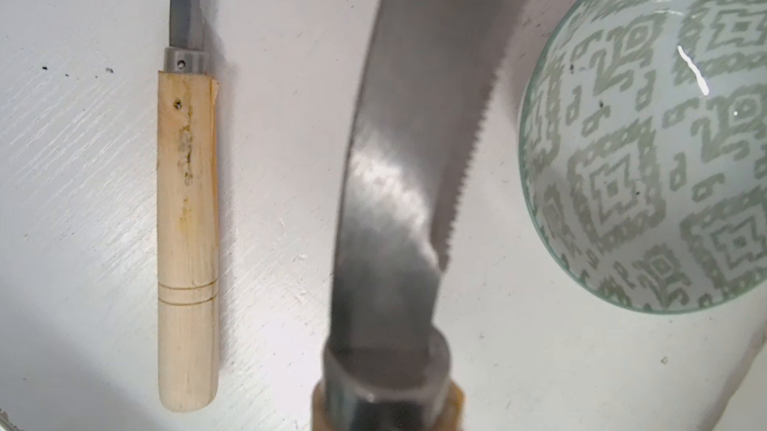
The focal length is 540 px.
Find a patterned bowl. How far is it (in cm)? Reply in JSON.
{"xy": [685, 113], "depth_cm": 22.5}
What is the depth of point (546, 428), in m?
0.26
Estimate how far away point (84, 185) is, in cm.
23.4
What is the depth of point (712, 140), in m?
0.22
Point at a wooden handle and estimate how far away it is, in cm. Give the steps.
Pixel: (187, 92)
Edges: (186, 74), (189, 410)
Apparent size = √((189 - 186)² + (410 - 74)²) = 336 px
Physical size ≈ 12.9 cm
Distance = focal length × physical size / apparent size = 540 × 12.9 / 336 = 20.7 cm
